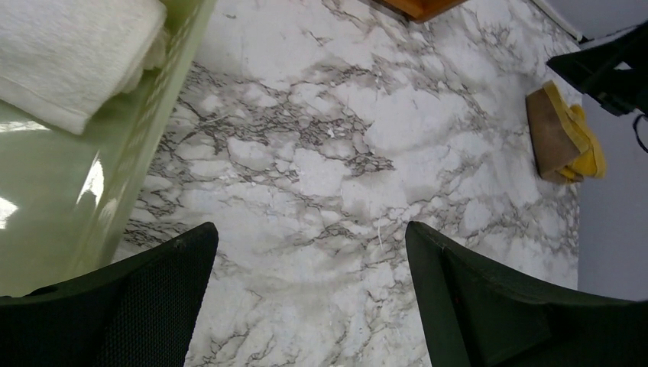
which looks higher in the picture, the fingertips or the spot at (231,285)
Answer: The fingertips are higher in the picture.
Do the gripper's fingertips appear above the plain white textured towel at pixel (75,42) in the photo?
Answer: No.
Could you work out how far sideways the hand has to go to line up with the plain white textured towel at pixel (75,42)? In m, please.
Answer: Estimate: 0.109 meters to the left.
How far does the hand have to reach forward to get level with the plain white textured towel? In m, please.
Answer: Approximately 0.069 meters.
